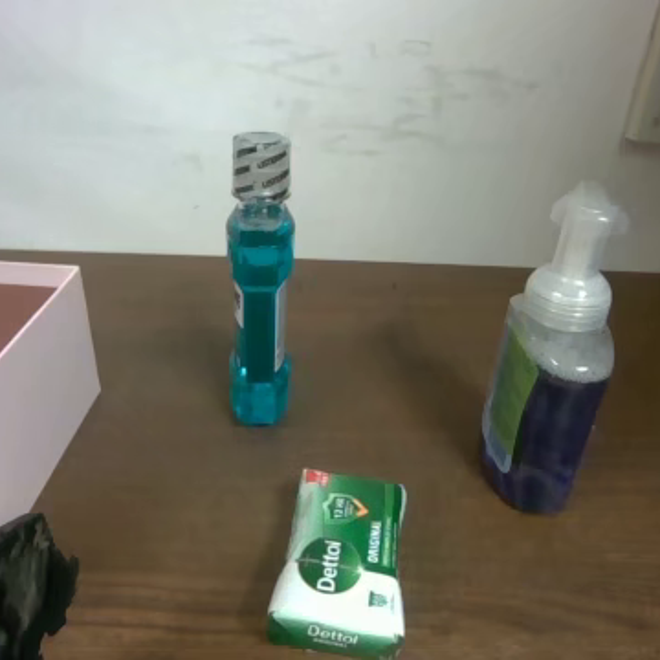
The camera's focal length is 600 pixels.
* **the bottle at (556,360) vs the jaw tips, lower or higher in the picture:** Higher
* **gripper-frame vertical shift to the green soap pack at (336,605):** Down by 13.3 centimeters
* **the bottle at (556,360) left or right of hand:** Right
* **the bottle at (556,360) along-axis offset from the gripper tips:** 19.0 centimeters
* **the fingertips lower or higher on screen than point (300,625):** Higher
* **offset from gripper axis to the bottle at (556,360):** Right by 10.5 centimeters, down by 6.6 centimeters
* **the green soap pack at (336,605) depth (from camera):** 24.3 centimeters
